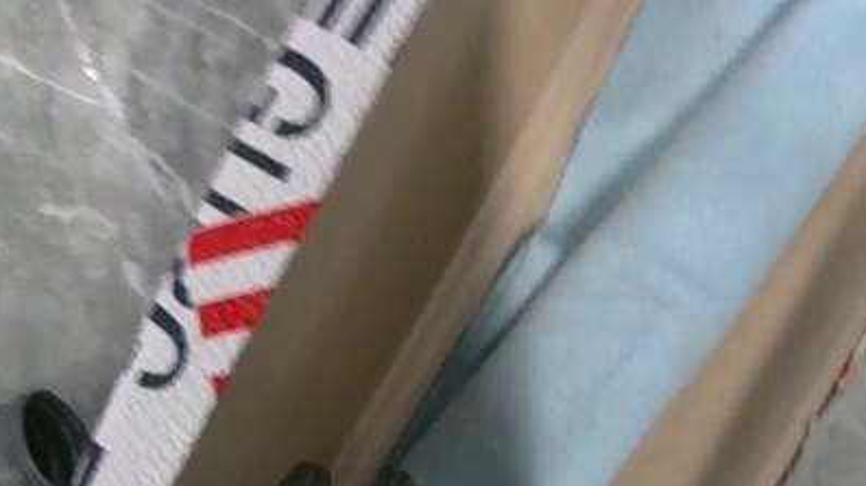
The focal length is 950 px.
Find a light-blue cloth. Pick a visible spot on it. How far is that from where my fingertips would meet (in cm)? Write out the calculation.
Where the fingertips would meet: at (351, 482), depth ≈ 14.9 cm
Light-blue cloth: at (710, 158), depth ≈ 14.8 cm
Ahead = object depth - fingertip depth = 14.8 - 14.9 = -0.1 cm
Right of the fingertips ≈ 5.7 cm
Down from the fingertips ≈ -5.1 cm
Total distance = √(ahead² + right² + down²) = √((-0.1)² + 5.7² + (-5.1)²) = 7.6 cm
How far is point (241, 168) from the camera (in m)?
0.098
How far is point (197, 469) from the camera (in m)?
0.103
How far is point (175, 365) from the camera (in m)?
0.099
